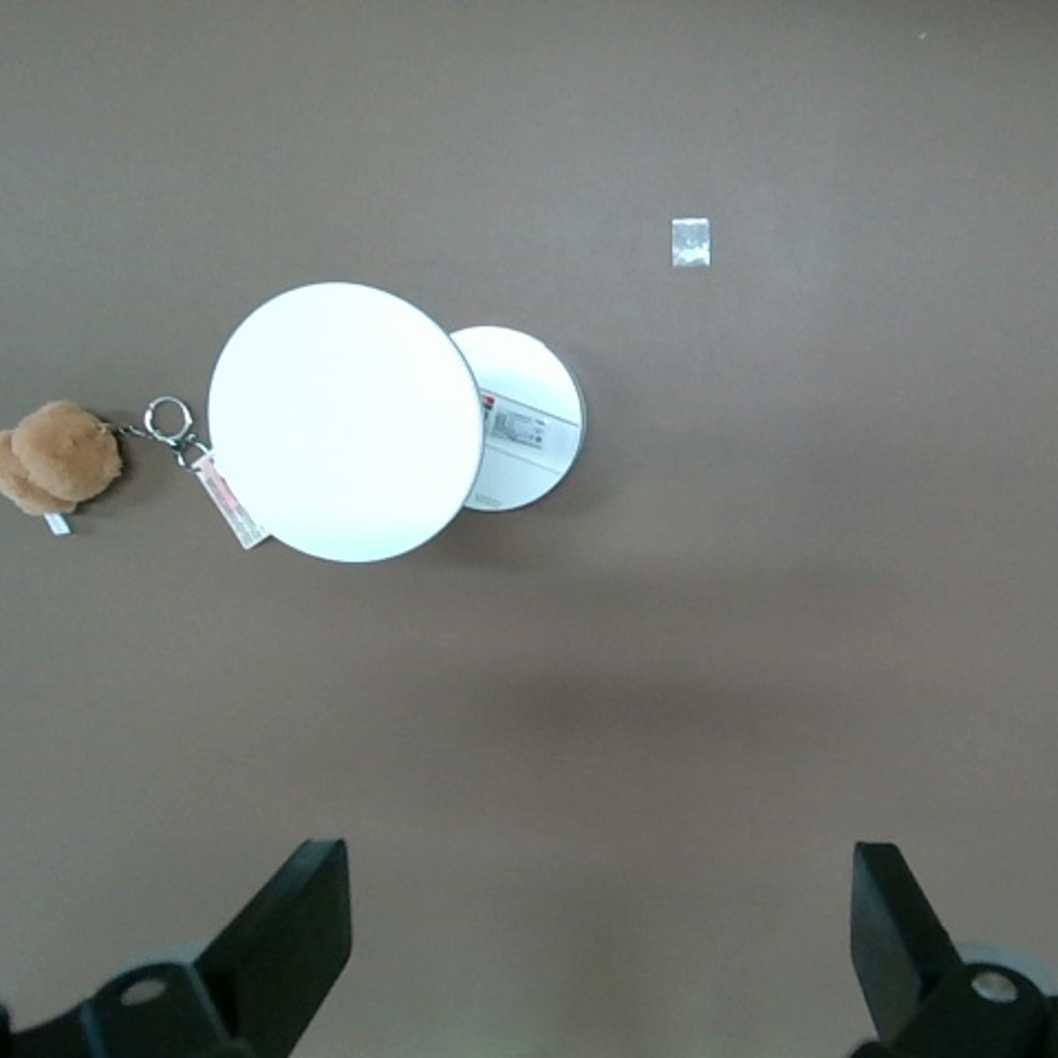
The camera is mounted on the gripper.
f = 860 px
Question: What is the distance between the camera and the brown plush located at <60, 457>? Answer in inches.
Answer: about 21 in

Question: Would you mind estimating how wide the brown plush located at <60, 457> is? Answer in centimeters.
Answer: about 8 cm

